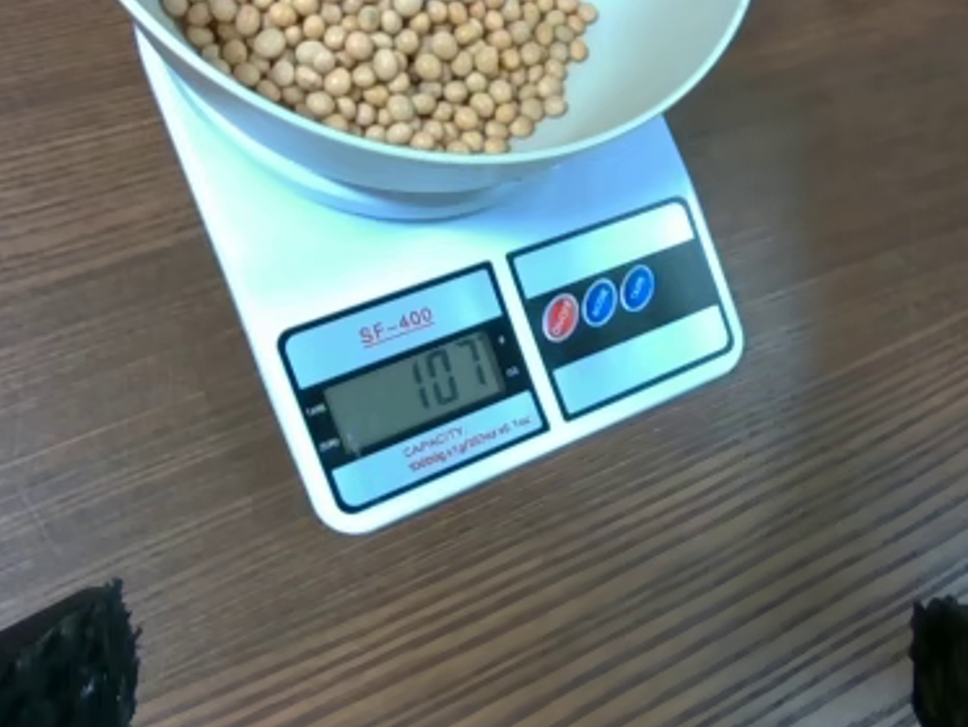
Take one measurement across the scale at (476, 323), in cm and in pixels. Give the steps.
Physical span ≈ 15.0 cm
Edge pixels: (232, 293), (666, 128)
Span in the image = √((666 - 232)² + (293 - 128)²) = 464 px
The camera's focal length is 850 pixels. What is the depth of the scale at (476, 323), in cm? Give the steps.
Depth = focal length × physical span / span in the image = 850 × 15.0 / 464 = 27.5 cm
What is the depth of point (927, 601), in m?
0.311
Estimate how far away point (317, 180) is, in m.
0.223
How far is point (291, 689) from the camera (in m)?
0.241
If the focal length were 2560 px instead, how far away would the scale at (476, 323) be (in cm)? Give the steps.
Depth = focal length × physical span / span in the image = 2560 × 15.0 / 464 = 82.8 cm
